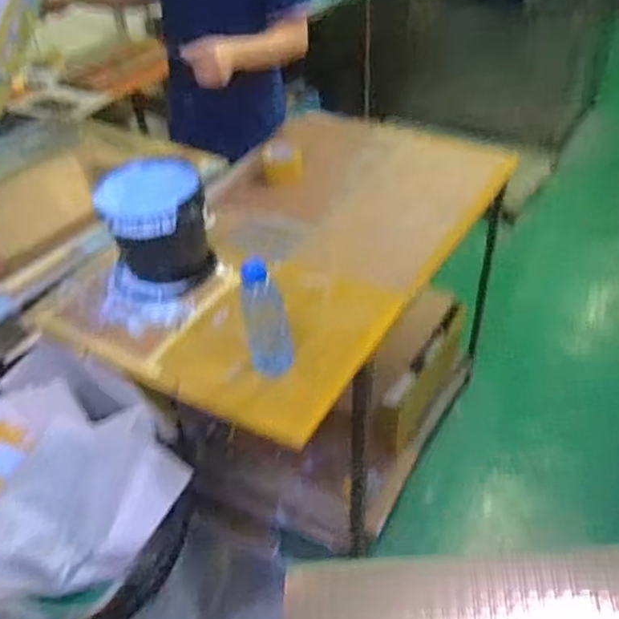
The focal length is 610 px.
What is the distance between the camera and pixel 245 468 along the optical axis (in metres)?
1.838

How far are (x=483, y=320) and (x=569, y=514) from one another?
0.683 m

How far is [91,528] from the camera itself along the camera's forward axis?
112.5cm

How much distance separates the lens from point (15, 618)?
102.5 cm

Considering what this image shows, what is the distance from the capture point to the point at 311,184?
1574 mm

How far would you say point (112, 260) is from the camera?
134.3 cm

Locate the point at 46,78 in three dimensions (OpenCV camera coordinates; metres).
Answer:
(-0.975, -0.833, 2.417)

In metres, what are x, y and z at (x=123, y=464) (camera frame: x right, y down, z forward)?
(-0.379, 0.326, 1.231)

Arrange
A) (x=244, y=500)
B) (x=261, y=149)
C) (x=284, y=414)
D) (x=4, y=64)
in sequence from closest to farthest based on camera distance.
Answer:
(x=284, y=414)
(x=4, y=64)
(x=261, y=149)
(x=244, y=500)

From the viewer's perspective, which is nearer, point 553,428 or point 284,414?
point 284,414

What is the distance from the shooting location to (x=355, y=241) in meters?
1.420

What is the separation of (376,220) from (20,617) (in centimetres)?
108.6

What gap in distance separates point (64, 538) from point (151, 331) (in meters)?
0.423

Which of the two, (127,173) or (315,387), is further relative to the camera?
(127,173)

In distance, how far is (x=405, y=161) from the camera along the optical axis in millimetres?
1579

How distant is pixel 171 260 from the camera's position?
1.326 metres

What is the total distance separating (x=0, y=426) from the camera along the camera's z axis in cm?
134.5

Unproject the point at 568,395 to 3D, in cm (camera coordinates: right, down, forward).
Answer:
(82.0, 28.5, 189.8)

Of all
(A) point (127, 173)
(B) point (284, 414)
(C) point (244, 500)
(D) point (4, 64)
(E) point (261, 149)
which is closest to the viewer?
(B) point (284, 414)

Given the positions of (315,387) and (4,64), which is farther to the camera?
(4,64)

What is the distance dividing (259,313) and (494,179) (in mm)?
804

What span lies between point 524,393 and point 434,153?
84.9cm

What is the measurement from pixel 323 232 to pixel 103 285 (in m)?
0.503
